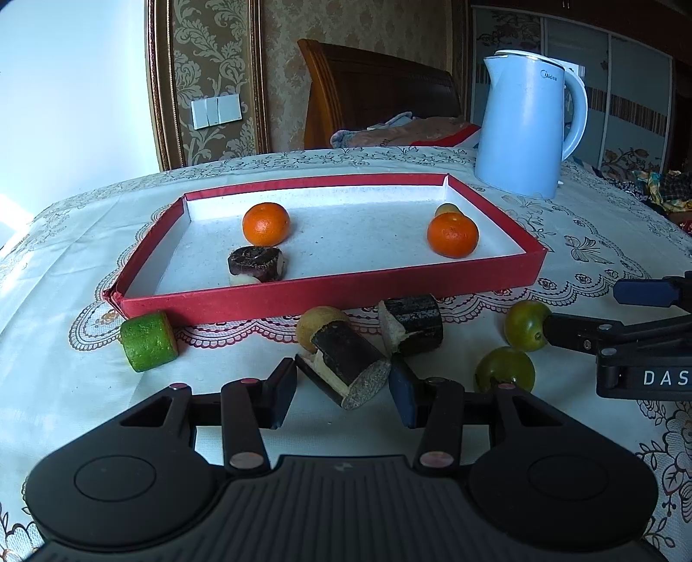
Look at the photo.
<question>If I'm looking through this camera, how far away is the point at (x=162, y=164)? (in centimeters)</question>
<answer>Roughly 75.1 cm from the viewpoint.</answer>
<question>Distance from camera: which is greater, the point at (x=245, y=192) or the point at (x=485, y=37)?</question>
<answer>That's the point at (x=485, y=37).</answer>
<question>I want to know how far the point at (x=162, y=164) is from the point at (x=245, y=192). (in centimeters)</question>
<answer>Just about 61.3 cm.</answer>
<question>What's the distance between the point at (x=417, y=122) and the point at (x=102, y=222)? (in centimeters)</question>
<answer>147.3 cm</answer>
<question>I want to know how far the point at (x=417, y=122) is from the camera. (in centimeters)</question>
<answer>Approximately 142.7 cm.</answer>
